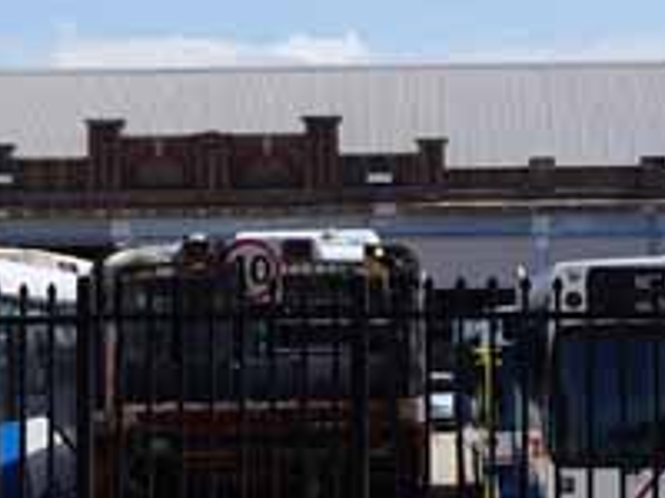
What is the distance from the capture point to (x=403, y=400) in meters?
16.4

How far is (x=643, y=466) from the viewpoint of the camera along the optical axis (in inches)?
644

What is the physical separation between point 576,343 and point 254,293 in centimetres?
245

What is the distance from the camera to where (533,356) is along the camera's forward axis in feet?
56.7

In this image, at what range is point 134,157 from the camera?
55.6 meters

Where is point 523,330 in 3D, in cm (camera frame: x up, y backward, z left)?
(-47, -1373, -109)

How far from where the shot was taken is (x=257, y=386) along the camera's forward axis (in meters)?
17.7

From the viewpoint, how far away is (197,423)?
16.5m

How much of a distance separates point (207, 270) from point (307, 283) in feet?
2.78

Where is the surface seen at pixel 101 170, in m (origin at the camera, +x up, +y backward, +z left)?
(1.82, -55.53, 5.38)

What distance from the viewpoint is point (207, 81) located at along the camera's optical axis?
2360 inches

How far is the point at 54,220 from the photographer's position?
55.0 meters

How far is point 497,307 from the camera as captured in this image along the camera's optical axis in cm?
1059

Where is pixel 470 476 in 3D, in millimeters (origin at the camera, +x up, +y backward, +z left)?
(-2921, -30721, -1766)

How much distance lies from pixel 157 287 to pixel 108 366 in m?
1.05

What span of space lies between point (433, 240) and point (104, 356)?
3539 centimetres

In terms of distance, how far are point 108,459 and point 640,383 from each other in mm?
3828

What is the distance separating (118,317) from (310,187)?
45.1 meters
